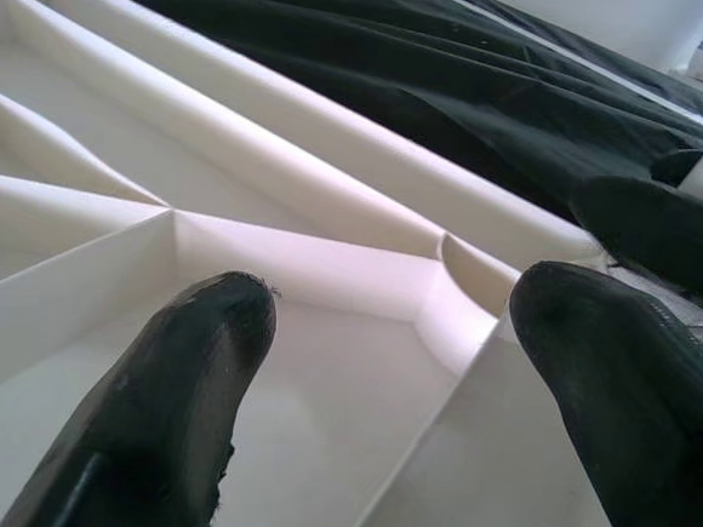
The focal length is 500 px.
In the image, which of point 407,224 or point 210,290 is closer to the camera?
point 210,290

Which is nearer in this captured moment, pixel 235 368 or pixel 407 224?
pixel 235 368

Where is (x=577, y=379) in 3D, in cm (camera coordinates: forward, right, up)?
(7.9, 3.6, -1.9)

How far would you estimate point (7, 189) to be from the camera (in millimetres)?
216

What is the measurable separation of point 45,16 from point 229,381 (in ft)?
1.352

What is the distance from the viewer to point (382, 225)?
0.868 feet

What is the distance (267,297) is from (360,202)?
0.178 metres

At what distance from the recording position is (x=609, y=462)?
0.071 meters

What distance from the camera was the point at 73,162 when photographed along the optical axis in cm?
25.8

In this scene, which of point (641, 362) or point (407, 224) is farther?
point (407, 224)

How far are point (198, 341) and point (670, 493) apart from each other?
0.064m

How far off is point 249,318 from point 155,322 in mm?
17

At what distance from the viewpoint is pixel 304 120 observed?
0.346m

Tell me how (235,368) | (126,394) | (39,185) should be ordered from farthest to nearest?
(39,185), (235,368), (126,394)

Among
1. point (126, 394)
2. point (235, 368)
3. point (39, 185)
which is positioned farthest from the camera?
point (39, 185)

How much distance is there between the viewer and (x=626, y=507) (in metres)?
0.067

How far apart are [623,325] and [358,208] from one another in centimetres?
20.8

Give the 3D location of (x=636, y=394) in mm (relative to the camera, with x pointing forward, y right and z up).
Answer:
(66, 38, -18)

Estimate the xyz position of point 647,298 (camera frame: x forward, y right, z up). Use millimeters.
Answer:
(75, 45, -5)

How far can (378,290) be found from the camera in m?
0.232

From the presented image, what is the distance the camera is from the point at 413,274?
0.226 metres

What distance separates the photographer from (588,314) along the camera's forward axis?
0.246 feet
